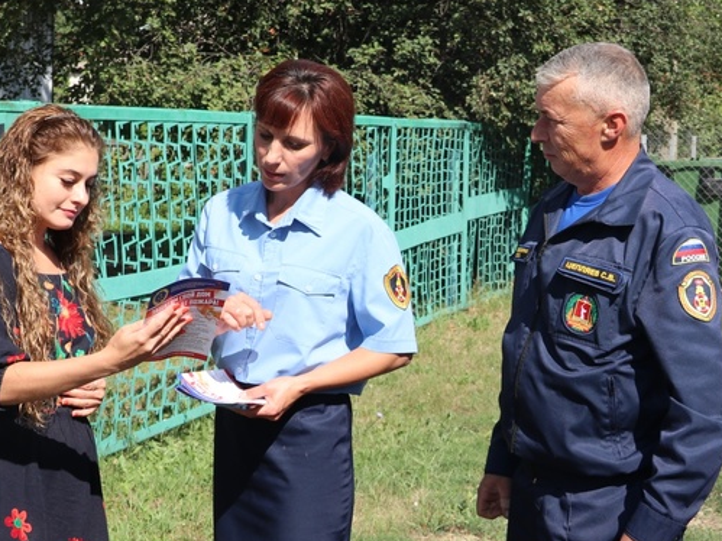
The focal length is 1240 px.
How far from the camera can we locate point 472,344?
32.2 feet

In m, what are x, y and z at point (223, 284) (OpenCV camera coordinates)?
(-0.29, 0.03, 2.68)

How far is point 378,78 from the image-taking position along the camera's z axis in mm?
12516

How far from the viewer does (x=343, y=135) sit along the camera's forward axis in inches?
124

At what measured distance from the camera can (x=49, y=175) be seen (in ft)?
9.52

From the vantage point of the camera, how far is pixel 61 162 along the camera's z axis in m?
2.92

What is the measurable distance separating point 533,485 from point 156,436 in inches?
164

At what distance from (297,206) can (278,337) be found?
1.10 ft

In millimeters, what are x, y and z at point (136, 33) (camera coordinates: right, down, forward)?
(-2350, -2488, 13308)

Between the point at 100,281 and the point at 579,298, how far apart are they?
370cm

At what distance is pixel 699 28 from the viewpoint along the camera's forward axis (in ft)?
52.8

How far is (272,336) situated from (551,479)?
791 mm

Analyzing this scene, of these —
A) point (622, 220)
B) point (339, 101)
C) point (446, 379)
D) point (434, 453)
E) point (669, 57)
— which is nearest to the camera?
point (622, 220)

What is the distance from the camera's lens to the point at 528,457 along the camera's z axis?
9.02ft

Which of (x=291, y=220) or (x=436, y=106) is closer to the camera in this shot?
(x=291, y=220)

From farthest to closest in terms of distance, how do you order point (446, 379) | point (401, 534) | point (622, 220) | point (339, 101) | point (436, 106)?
point (436, 106) > point (446, 379) > point (401, 534) > point (339, 101) > point (622, 220)

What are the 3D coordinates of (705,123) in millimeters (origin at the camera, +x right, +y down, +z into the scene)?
(5050, -2158, 17913)

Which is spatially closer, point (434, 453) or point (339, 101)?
point (339, 101)

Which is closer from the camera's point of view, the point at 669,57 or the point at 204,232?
the point at 204,232

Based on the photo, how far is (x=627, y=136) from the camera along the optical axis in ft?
8.80

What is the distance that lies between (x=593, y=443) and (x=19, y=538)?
1.30 meters

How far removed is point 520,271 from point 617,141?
0.46 meters

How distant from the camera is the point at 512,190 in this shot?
44.7 ft
